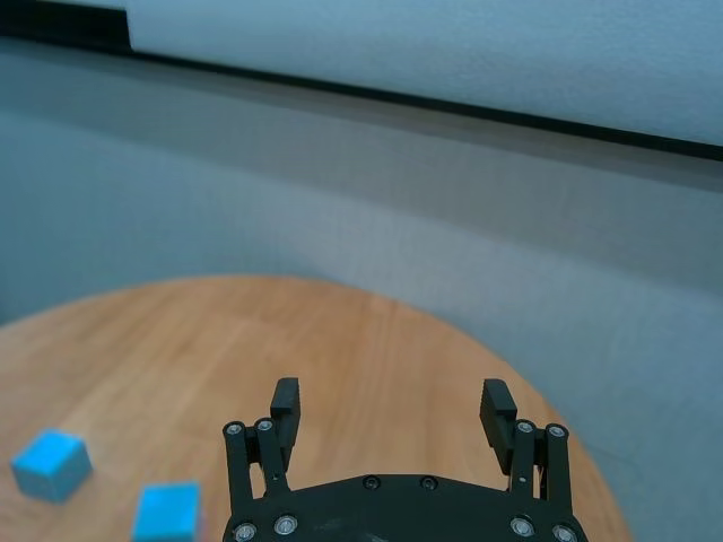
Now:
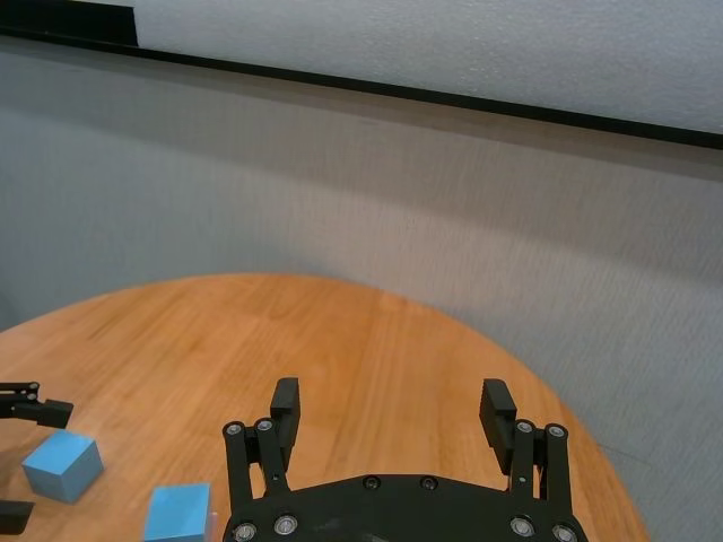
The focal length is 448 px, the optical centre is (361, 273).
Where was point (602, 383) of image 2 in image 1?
[588, 385]
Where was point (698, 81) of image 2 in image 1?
[679, 91]
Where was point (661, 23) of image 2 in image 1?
[644, 34]
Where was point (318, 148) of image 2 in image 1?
[309, 152]
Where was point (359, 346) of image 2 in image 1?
[349, 348]
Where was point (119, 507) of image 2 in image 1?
[107, 507]
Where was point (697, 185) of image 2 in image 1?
[679, 192]
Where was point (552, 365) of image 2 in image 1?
[540, 367]
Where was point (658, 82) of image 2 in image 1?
[641, 92]
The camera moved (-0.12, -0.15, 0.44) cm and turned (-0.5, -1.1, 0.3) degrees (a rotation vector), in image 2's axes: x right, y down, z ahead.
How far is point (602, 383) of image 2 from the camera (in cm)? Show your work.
In image 1: (588, 385)
Lens distortion: small
Without the rotation = (588, 385) rotated by (0.5, 1.1, -0.3) degrees = (599, 381)
Disparity in x = 599 - 602 = -3 px, too small to triangulate
Estimated depth ~ 49.5 cm
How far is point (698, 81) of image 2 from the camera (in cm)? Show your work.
In image 1: (679, 91)
Lens distortion: small
Without the rotation = (679, 91) rotated by (0.5, 1.1, -0.3) degrees = (692, 82)
Disparity in x = 692 - 698 = -6 px, too small to triangulate
Estimated depth ~ 34.1 cm
